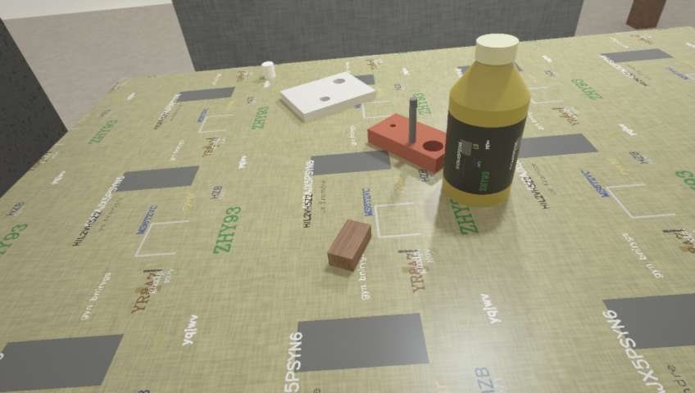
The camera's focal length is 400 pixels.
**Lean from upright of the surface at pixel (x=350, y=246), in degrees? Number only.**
90

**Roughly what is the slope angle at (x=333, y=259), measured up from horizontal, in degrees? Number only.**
89

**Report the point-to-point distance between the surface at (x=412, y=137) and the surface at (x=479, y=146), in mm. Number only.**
103

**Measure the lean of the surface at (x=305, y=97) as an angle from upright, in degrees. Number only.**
90

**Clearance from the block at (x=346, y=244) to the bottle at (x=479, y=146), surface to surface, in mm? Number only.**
88

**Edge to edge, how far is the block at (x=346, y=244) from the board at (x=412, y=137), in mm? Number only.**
109

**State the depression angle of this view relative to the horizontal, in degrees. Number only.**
39

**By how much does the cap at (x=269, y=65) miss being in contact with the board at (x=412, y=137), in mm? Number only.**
250

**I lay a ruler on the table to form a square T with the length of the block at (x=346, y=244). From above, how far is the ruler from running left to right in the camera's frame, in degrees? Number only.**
27

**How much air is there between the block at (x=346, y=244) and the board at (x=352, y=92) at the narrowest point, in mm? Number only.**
213

